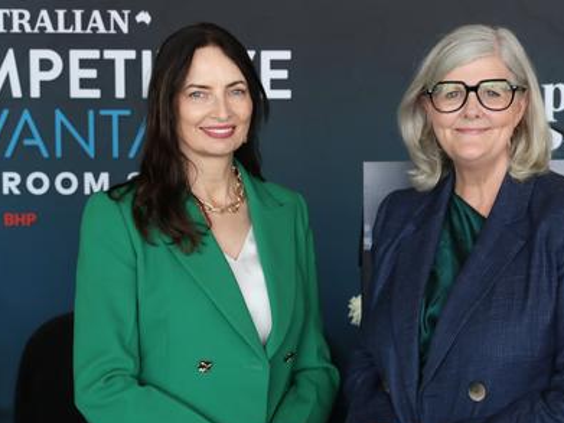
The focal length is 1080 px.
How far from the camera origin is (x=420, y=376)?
1958 mm

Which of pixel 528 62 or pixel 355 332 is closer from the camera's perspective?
pixel 528 62

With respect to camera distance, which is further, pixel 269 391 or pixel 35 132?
pixel 35 132

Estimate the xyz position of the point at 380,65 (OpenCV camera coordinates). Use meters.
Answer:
(0.39, -0.58, 4.29)

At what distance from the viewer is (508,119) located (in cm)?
197

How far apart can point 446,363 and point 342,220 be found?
7.94 ft

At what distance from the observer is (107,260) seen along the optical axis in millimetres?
2142

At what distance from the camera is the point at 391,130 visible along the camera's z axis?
431 centimetres

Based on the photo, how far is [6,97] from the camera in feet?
14.1

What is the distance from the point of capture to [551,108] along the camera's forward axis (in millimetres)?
4272

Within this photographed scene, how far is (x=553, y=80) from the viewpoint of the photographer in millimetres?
4280

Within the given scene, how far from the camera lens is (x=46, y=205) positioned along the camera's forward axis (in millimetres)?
4320

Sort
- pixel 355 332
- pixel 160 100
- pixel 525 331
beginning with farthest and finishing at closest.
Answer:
pixel 355 332 > pixel 160 100 > pixel 525 331

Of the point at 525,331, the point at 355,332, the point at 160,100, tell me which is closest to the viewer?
the point at 525,331

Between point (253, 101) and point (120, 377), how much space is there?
2.08 feet

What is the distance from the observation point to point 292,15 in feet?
14.0

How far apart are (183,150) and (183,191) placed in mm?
84

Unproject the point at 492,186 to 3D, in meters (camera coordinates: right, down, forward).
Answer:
(0.40, -0.05, 2.05)

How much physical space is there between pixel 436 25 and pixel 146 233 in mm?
2418

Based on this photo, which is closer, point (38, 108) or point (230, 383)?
point (230, 383)

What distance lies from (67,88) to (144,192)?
2.19 metres

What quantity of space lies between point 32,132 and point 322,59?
1.17 m

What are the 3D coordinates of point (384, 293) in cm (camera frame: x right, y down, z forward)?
(20, 16, 210)
